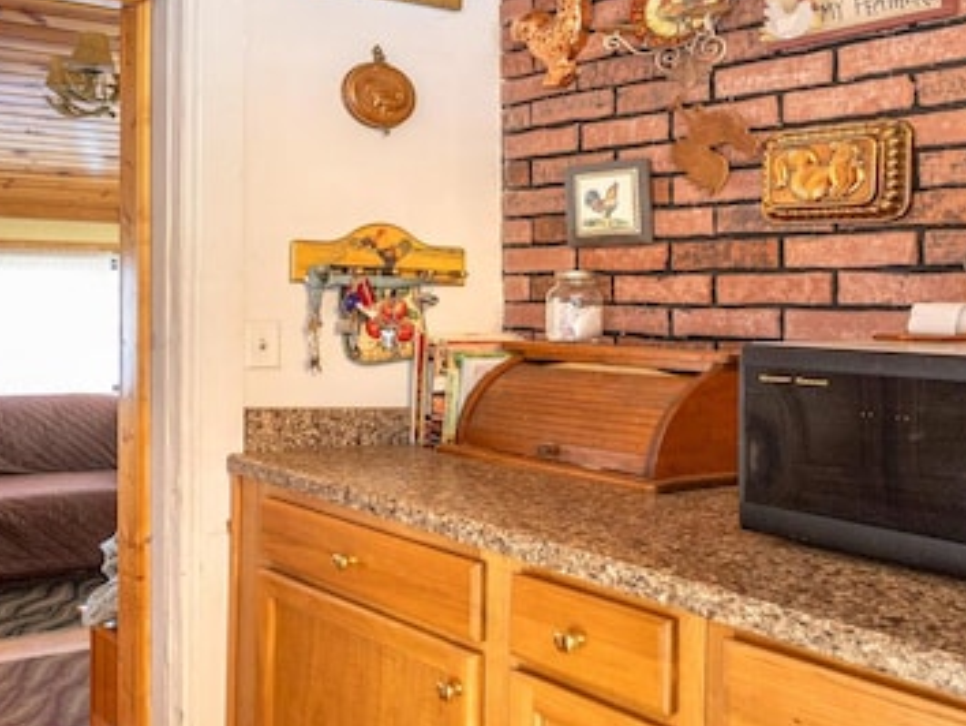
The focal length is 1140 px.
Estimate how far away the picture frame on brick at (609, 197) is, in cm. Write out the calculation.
Endpoints: (566, 202), (651, 202)
Real size ≈ 17.3 cm
Apparent size = 651 − 566 = 85 px
Depth = focal length × real size / apparent size = 1140 × 17.3 / 85 = 232.0 cm
